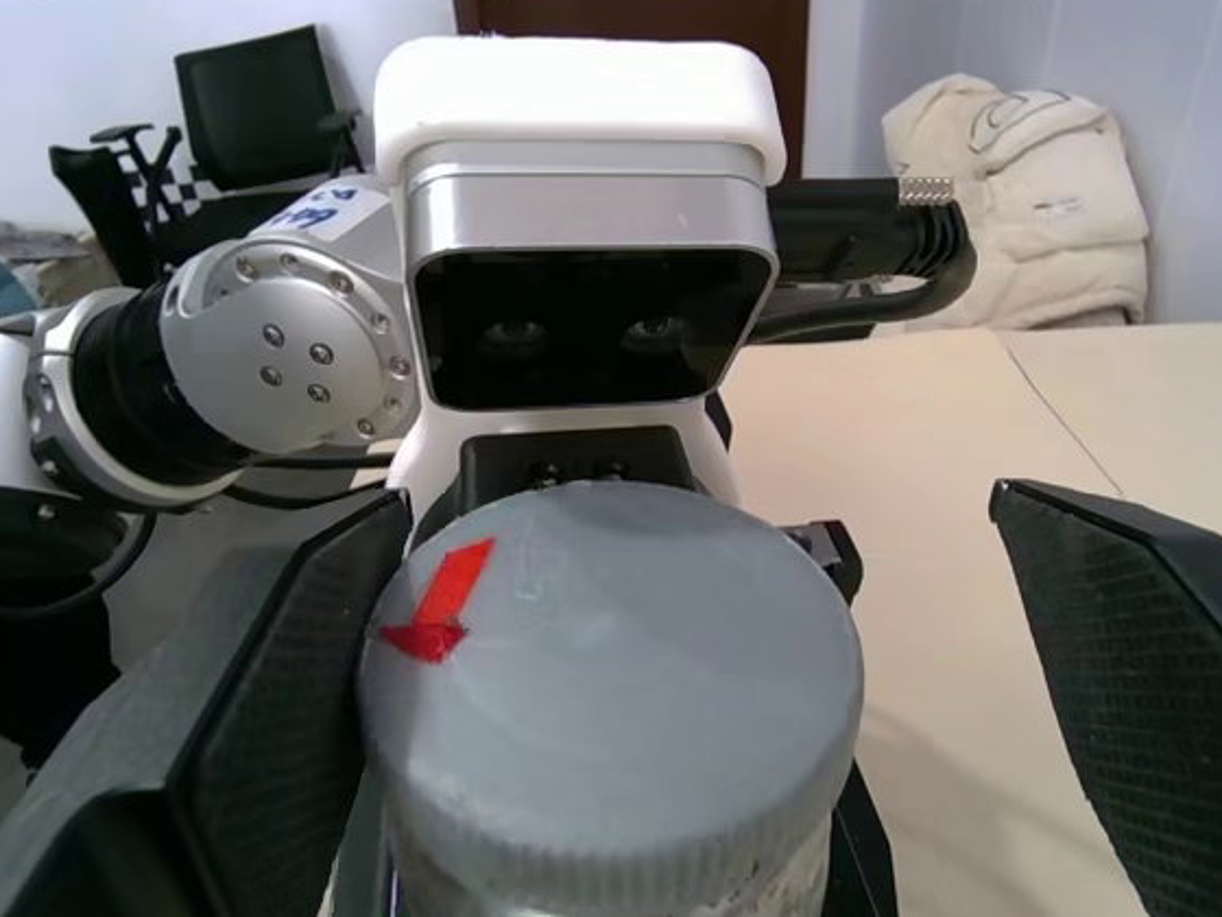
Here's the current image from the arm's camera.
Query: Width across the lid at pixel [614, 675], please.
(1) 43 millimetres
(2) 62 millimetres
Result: 1
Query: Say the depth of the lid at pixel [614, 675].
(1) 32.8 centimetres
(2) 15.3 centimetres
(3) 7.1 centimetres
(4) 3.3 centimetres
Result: 3
